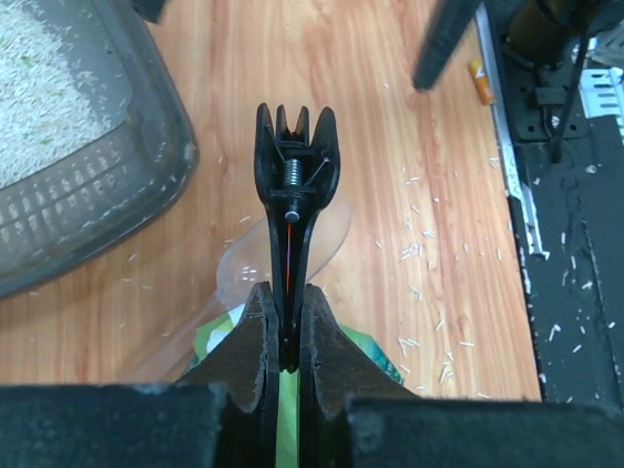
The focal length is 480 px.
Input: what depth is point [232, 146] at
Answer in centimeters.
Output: Approximately 42.5 cm.
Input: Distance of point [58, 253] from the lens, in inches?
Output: Approximately 12.6 in.
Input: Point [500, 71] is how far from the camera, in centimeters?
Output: Approximately 46.2 cm.
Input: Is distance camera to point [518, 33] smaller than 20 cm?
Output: Nope.
